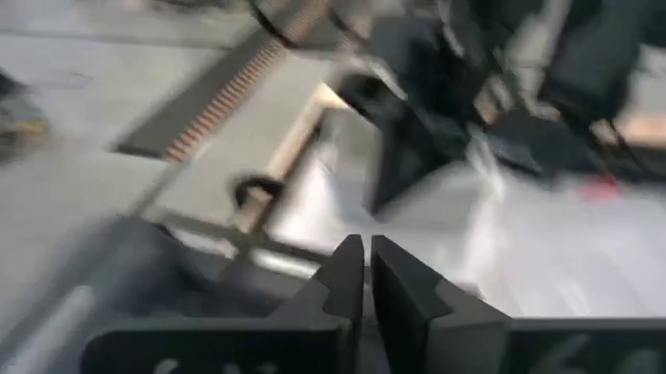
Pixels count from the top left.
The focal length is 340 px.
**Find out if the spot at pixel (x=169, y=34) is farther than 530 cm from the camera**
no

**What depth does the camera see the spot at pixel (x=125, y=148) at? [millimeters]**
1936 mm

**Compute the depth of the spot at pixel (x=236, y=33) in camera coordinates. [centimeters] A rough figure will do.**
296 cm

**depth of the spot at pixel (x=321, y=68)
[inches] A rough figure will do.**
95 in

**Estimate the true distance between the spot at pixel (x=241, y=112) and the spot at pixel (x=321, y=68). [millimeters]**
695 mm

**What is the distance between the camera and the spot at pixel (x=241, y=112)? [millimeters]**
2102 mm

